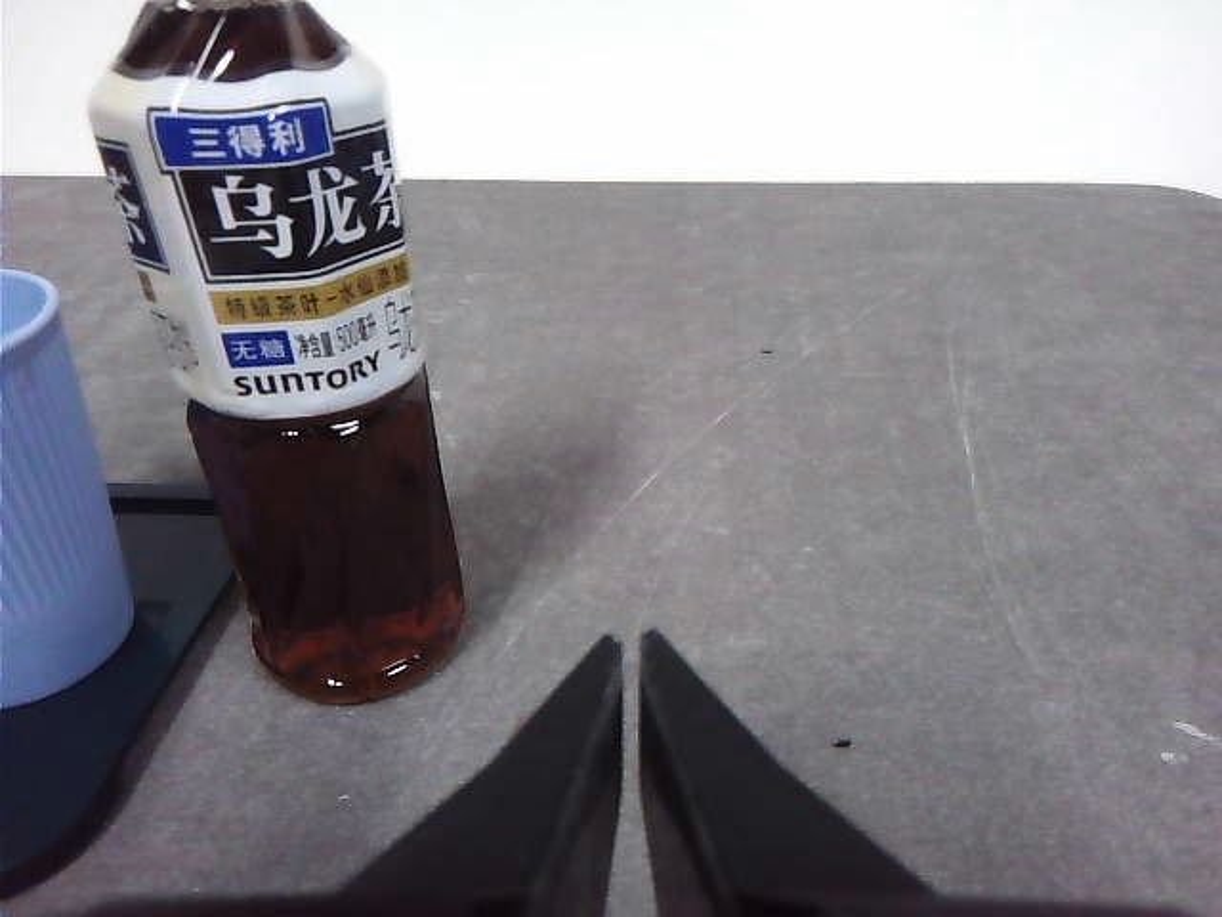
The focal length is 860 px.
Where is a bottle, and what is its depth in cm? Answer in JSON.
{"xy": [235, 113], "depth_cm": 16.9}
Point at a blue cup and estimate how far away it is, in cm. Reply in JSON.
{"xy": [65, 597], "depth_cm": 24.7}
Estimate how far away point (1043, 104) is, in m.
0.643
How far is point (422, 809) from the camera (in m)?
0.234
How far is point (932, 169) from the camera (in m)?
0.672
